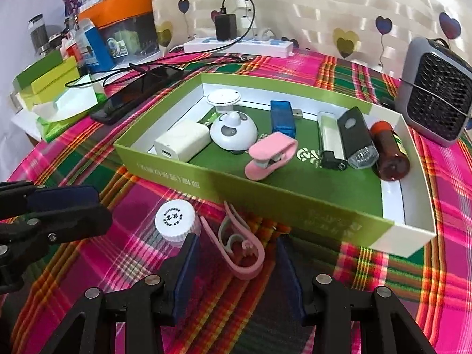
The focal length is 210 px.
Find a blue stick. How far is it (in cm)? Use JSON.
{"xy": [283, 117], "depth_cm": 18.5}
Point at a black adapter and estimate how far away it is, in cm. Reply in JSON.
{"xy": [225, 26], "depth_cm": 36.8}
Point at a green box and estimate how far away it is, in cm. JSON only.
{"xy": [176, 176], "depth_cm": 13.9}
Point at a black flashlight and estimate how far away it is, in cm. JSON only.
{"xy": [357, 142], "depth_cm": 15.2}
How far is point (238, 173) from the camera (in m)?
0.163
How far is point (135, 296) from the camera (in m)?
0.064
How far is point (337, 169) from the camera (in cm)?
16.0
